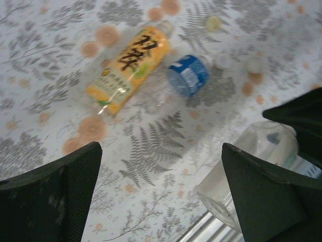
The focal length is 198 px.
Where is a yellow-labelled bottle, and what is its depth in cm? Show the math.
Position in the image: (128, 68)
Edge pixels: (115, 57), (142, 82)
Span in the image = sqrt((142 - 115)^2 + (82 - 57)^2) = 37 px
True span: about 5.7 cm
Distance = focal length * true span / span in the image = 198 * 5.7 / 37 = 30.5 cm
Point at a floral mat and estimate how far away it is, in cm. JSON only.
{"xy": [151, 146], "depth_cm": 36.4}
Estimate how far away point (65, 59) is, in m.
0.337
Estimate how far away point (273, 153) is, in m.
0.233
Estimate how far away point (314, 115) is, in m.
0.231
